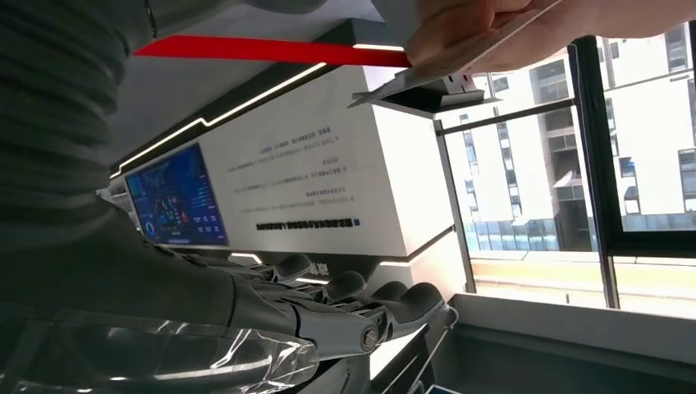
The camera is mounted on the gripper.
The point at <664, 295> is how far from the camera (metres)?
2.944 m
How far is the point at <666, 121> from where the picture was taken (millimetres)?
2629 mm
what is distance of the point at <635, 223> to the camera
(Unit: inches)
112.9 in
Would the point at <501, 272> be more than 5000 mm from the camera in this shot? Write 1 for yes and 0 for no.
0
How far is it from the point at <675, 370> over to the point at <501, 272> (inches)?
58.0 in
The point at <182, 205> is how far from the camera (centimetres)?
551.3 cm
